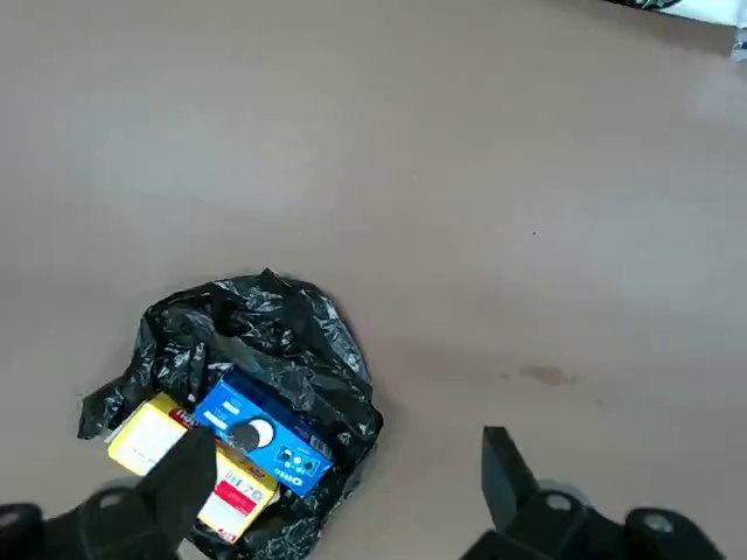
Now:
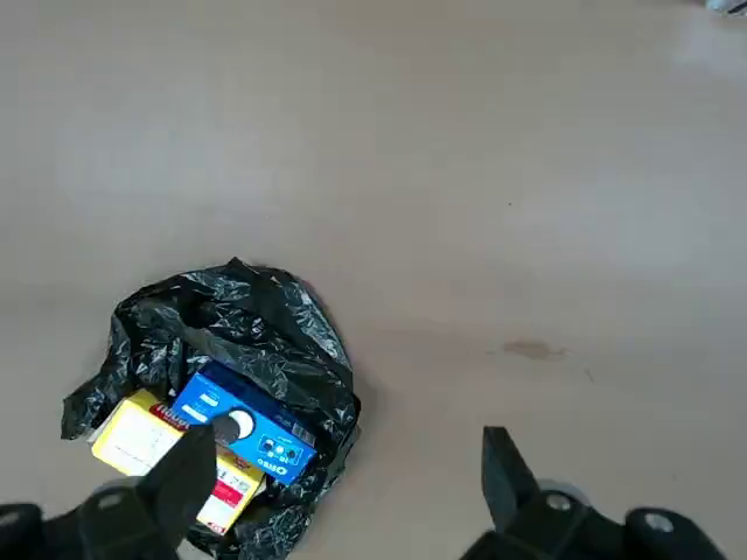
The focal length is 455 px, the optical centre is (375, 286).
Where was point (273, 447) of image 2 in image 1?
[291, 457]
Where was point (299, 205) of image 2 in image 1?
[331, 222]
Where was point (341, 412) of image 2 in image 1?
[363, 427]
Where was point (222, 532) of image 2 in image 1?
[232, 540]
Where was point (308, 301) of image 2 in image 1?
[334, 315]
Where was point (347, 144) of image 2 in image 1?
[381, 165]
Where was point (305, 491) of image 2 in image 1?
[319, 503]
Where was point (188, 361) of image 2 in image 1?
[209, 367]
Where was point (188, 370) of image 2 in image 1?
[209, 376]
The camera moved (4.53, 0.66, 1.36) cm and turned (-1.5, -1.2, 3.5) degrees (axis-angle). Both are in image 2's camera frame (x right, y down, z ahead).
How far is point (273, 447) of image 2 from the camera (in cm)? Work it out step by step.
Same point in image 1: (291, 457)
Lens distortion: small
Without the rotation = (291, 457) rotated by (1.5, 1.2, -3.5) degrees = (312, 447)
Disparity in x = 312 − 273 = 39 px
Pixels from centre = 312 − 375 = -63 px
Depth = (focal length × move right − pixels from centre × move ahead) / disparity = (455 × 4.53 − (-63) × 1.36) / 39 = (2061.15 − (-85.68)) / 39 = 2146.83 / 39 = 55.0 cm
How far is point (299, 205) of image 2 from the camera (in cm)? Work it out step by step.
Same point in image 1: (331, 222)
Lens distortion: small
Without the rotation = (331, 222) rotated by (1.5, 1.2, -3.5) degrees = (336, 212)
Disparity in x = 336 − 299 = 37 px
Pixels from centre = 336 − 375 = -39 px
Depth = (focal length × move right − pixels from centre × move ahead) / disparity = (455 × 4.53 − (-39) × 1.36) / 37 = (2061.15 − (-53.04)) / 37 = 2114.19 / 37 = 57.1 cm
